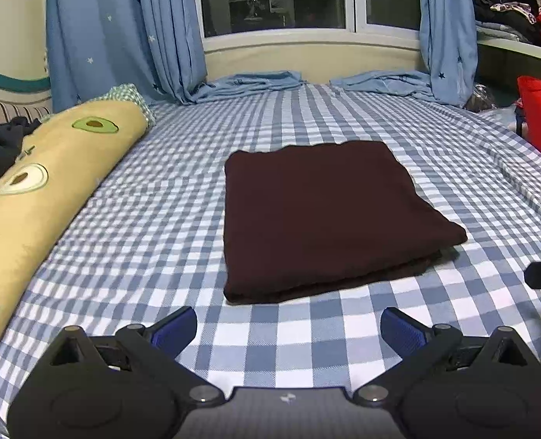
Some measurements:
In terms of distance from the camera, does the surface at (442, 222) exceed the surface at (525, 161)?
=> nope
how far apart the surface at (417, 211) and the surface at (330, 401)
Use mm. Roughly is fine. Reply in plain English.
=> Approximately 352 mm.
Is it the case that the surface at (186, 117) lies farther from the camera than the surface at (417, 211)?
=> yep
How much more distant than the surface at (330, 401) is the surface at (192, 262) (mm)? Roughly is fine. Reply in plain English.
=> Depth difference is 308 mm.
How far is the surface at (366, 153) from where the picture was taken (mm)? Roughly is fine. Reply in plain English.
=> Somewhere near 486 mm.
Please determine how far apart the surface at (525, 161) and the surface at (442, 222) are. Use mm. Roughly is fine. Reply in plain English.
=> Roughly 569 mm.
